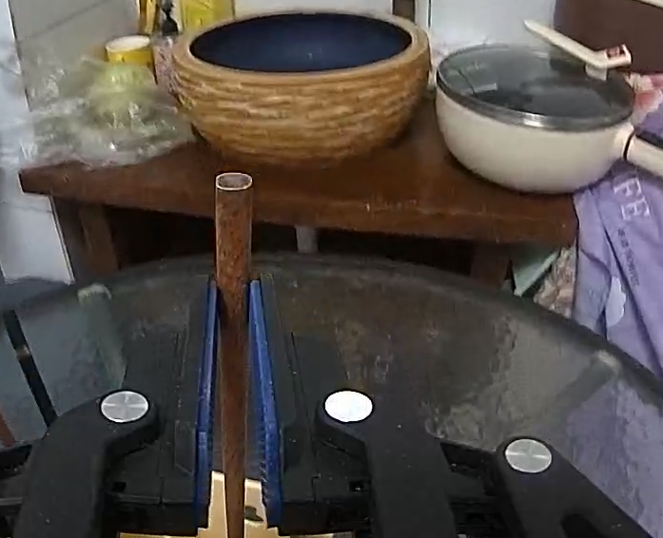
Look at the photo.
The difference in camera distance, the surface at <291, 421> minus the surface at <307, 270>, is -53.9 cm.
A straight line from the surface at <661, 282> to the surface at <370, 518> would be 70.4 cm long.
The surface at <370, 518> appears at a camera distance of 7.2 cm.
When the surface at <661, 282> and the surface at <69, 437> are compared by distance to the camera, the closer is the surface at <69, 437>.
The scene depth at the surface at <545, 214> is 70.8 cm.
